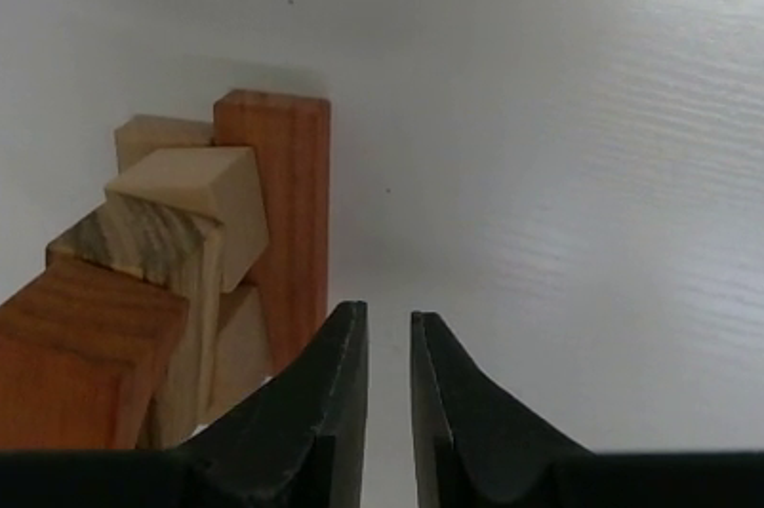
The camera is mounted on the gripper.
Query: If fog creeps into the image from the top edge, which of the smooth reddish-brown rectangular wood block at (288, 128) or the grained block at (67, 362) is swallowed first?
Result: the smooth reddish-brown rectangular wood block
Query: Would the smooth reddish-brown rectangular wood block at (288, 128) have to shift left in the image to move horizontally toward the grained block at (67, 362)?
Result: yes
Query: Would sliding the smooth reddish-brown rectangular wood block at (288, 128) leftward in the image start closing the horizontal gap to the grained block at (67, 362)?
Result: yes
